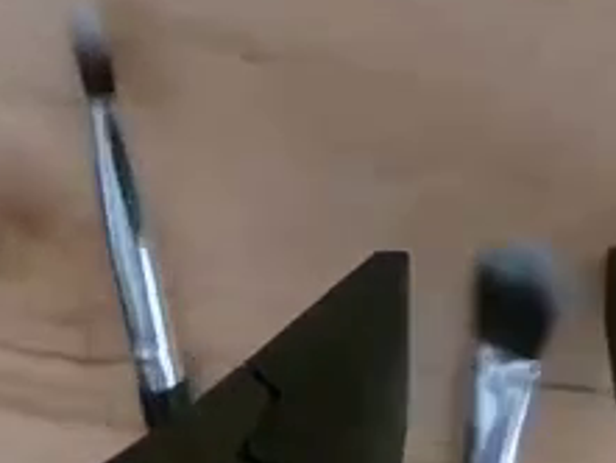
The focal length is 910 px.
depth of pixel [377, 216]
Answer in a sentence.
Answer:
I'd say 11.6 cm.
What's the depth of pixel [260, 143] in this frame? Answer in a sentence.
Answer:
Its depth is about 11.4 cm.
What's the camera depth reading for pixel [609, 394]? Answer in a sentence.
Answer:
I'd estimate 12.0 cm.
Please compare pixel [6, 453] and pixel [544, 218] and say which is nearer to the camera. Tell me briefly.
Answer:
Should be pixel [544, 218].
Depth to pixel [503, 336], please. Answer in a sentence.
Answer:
It's about 11.8 cm away.
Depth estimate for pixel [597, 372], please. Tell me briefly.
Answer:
Roughly 11.9 cm from the viewpoint.
